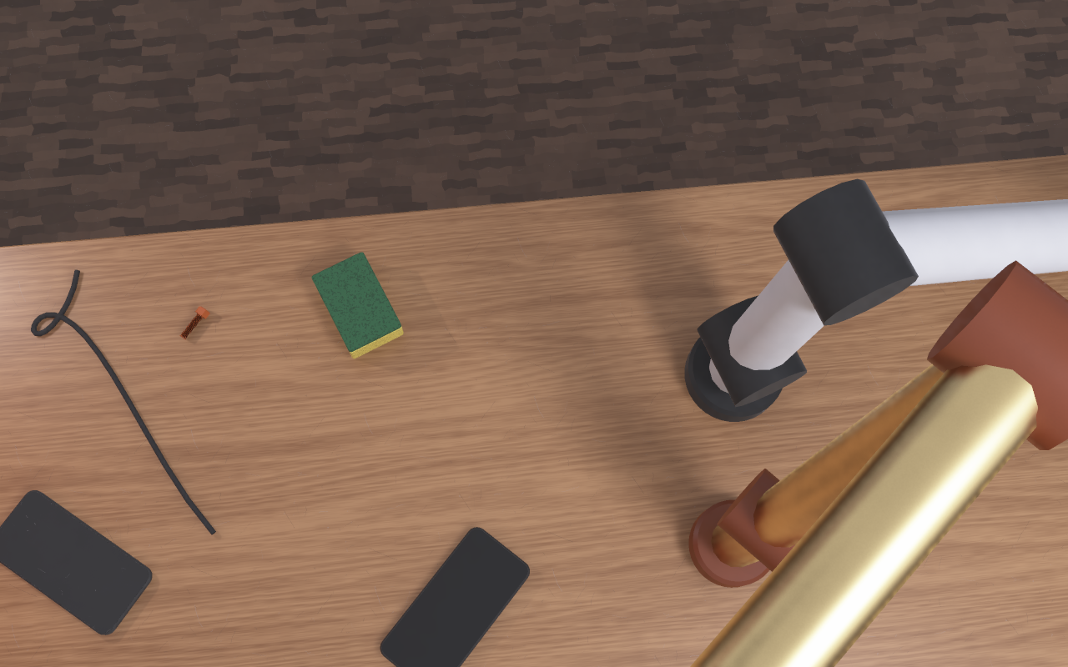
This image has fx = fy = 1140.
<question>How big is the sponge along its longest side?</question>
<answer>roughly 0.098m</answer>
<question>The sponge located at x=358, y=305 is how far from the phone located at x=456, y=604?</question>
<answer>roughly 0.320m</answer>
<question>I want to know how far the sponge is from the camera.</question>
<answer>roughly 1.180m</answer>
<question>would the sponge be more than 0.1m across
(Y/N)</question>
<answer>N</answer>
